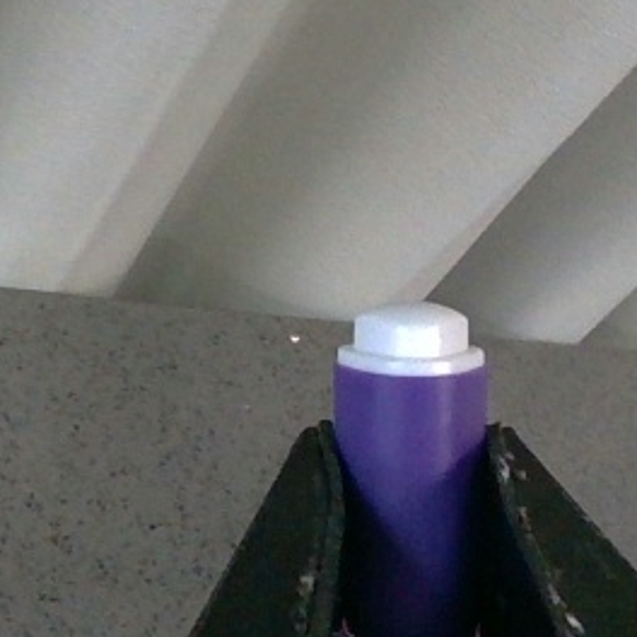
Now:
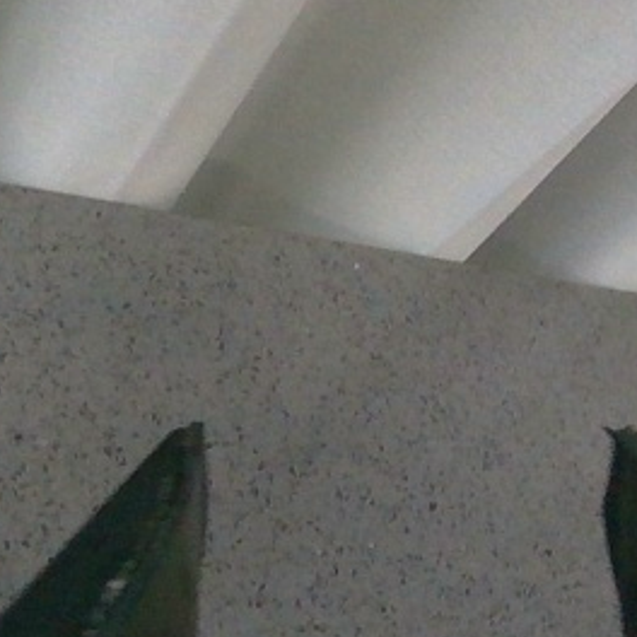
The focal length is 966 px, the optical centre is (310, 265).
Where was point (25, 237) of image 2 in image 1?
out of view
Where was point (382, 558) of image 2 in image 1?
hidden
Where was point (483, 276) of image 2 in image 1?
hidden
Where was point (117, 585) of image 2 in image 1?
on the gripper
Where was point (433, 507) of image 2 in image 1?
hidden
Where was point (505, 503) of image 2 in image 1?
hidden
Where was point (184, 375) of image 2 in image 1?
[127, 459]
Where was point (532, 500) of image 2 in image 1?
hidden
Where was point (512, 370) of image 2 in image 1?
hidden
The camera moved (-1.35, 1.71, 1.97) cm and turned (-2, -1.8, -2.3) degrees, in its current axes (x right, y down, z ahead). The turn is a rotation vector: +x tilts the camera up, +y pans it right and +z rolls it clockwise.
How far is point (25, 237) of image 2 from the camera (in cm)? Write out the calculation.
Same point in image 1: out of view, so can't triangulate
Depth by eye ≈ 32.5 cm
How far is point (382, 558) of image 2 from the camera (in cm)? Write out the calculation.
Same point in image 1: hidden, so can't triangulate
Depth by eye ≈ 31.4 cm
